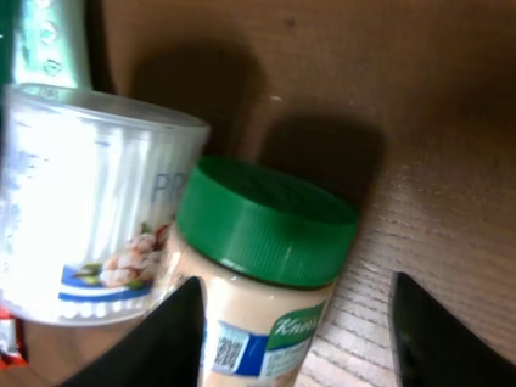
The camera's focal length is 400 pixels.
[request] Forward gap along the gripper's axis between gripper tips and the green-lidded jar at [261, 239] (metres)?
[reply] 0.030 metres.
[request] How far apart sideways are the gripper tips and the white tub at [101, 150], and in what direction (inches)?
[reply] Left by 2.6 inches.
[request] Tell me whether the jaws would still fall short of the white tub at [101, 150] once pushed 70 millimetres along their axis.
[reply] No.
